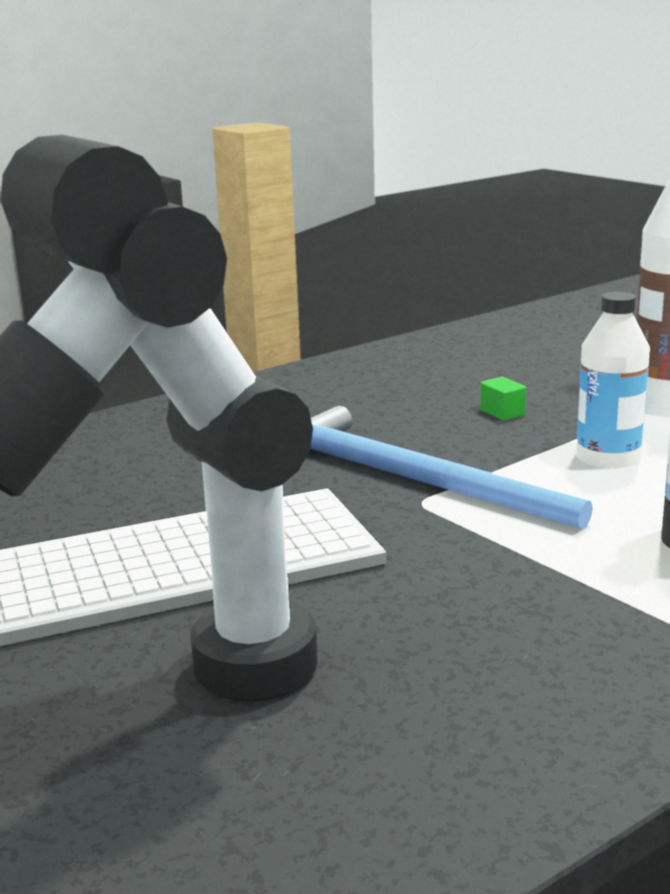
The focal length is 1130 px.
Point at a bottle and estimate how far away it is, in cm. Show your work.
Position in the image: (612, 387)
Endpoints: (607, 467), (619, 291)
Span in the image = √((619 − 607)² + (467 − 291)²) = 176 px
Actual span ≈ 16.3 cm
Distance = focal length × actual span ÷ span in the image = 1130 × 16.3 ÷ 176 = 104.7 cm
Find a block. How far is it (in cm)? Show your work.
Position in the image: (502, 398)
Endpoints: (481, 398), (525, 398)
Span in the image = 525 − 481 = 44 px
Actual span ≈ 4.7 cm
Distance = focal length × actual span ÷ span in the image = 1130 × 4.7 ÷ 44 = 120.7 cm
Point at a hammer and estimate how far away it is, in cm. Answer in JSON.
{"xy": [445, 472], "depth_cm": 100.9}
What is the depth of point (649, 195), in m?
6.122
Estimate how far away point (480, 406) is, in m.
1.209
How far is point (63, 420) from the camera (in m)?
0.592
